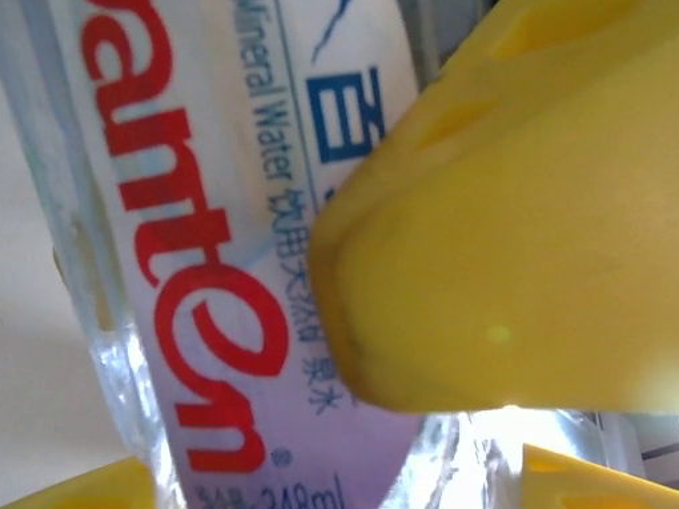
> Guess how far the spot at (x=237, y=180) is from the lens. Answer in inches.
around 2.0 inches
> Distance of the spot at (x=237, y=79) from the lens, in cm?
around 4.9 centimetres
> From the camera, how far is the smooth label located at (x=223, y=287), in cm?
around 5.3 centimetres
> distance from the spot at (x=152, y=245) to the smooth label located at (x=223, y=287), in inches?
around 0.3 inches
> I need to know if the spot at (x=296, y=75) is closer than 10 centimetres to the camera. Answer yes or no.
yes
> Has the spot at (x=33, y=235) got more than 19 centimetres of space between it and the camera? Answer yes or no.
yes
